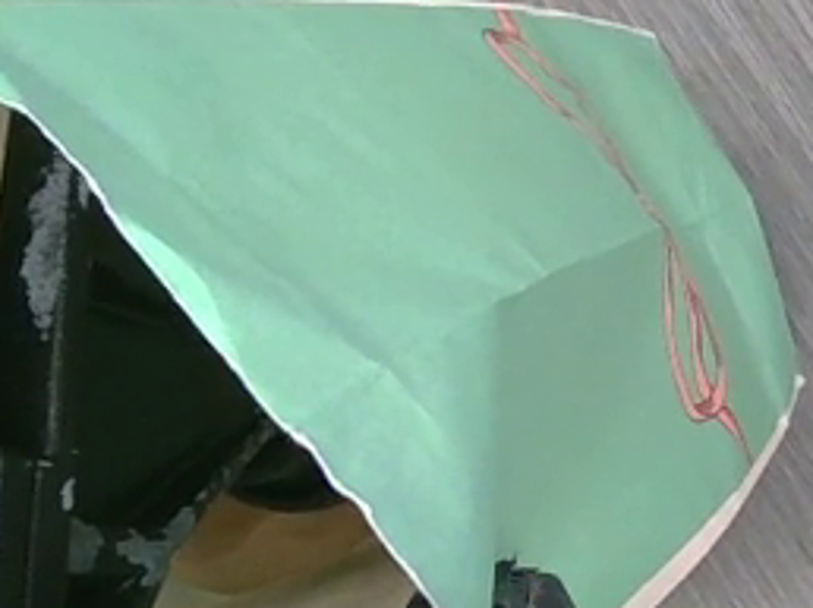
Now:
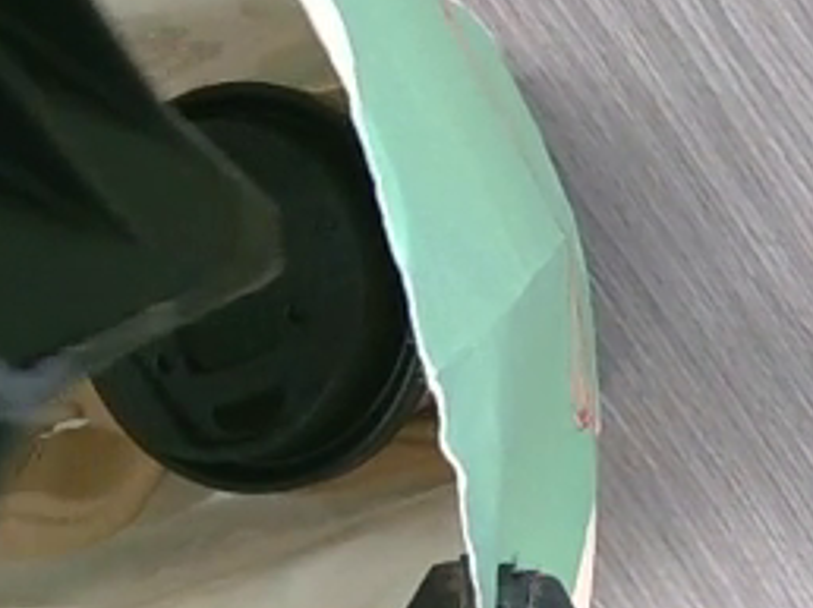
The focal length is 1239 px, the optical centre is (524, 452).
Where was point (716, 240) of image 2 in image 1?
out of view
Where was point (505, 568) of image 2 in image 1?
on the gripper
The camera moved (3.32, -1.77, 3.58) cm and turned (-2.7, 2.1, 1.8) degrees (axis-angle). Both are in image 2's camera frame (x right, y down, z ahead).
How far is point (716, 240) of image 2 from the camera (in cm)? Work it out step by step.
Same point in image 1: out of view, so can't triangulate
Depth ≈ 36.5 cm
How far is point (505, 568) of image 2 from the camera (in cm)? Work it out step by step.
Same point in image 1: it moves with the camera, so can't triangulate
Depth ≈ 13.5 cm
